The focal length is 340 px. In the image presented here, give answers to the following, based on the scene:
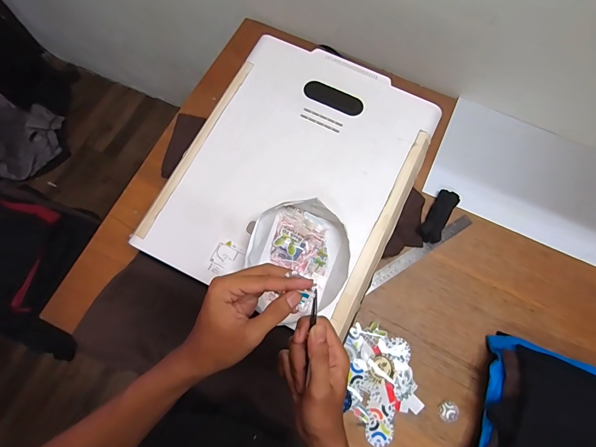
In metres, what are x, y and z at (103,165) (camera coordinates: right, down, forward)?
(-0.941, -0.279, 1.641)

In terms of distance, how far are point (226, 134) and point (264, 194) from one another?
14.3cm

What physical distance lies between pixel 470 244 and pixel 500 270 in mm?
84

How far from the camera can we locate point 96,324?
683mm

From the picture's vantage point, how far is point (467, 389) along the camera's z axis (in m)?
0.680

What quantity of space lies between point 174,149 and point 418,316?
67.9 centimetres

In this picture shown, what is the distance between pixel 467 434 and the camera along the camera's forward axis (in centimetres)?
65.8

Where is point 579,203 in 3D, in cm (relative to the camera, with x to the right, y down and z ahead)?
(68.6, -4.8, 82.7)

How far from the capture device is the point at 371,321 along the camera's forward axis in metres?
0.711

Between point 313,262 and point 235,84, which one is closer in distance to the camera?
point 313,262

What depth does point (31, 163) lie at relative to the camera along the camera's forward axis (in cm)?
168.1

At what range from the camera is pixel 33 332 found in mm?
920

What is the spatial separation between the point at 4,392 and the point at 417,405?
156.0cm

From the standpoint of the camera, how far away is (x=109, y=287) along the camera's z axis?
686 millimetres

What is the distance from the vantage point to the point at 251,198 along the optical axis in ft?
1.995

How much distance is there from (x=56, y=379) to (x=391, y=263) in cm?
142.6

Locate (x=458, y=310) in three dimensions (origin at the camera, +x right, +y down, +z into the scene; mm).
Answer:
(338, 184, 716)

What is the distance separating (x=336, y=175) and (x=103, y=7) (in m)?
1.738

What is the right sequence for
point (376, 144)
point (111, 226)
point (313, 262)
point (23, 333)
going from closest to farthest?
1. point (313, 262)
2. point (376, 144)
3. point (111, 226)
4. point (23, 333)

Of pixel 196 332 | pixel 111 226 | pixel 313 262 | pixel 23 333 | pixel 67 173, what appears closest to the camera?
pixel 196 332

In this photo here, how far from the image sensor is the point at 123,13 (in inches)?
63.83

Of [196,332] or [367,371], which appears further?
[367,371]

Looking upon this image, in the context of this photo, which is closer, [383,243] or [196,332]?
[196,332]
